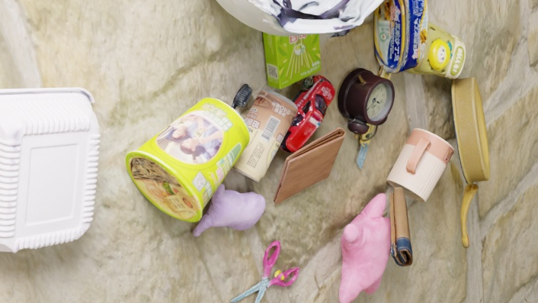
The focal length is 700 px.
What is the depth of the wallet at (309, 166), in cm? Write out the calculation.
Opposite edges: (342, 128), (275, 204)
Physical size: about 14.8 cm
Size in pixels = sqrt((342 - 275)^2 + (204 - 128)^2) = 101 px
Depth = focal length * physical size / size in pixels = 700 * 14.8 / 101 = 102.6 cm
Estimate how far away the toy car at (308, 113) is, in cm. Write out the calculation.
Opposite edges: (325, 77), (288, 152)
Physical size: about 11.8 cm
Size in pixels = sqrt((325 - 288)^2 + (152 - 77)^2) = 84 px
Depth = focal length * physical size / size in pixels = 700 * 11.8 / 84 = 98.3 cm
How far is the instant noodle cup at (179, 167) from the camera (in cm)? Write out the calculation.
Opposite edges: (220, 99), (153, 205)
Physical size: about 14.9 cm
Size in pixels = sqrt((220 - 153)^2 + (205 - 99)^2) = 125 px
Depth = focal length * physical size / size in pixels = 700 * 14.9 / 125 = 83.4 cm
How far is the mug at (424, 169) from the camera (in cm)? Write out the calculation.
Opposite edges: (435, 134), (406, 190)
Physical size: about 11.0 cm
Size in pixels = sqrt((435 - 406)^2 + (190 - 134)^2) = 63 px
Depth = focal length * physical size / size in pixels = 700 * 11.0 / 63 = 122.2 cm
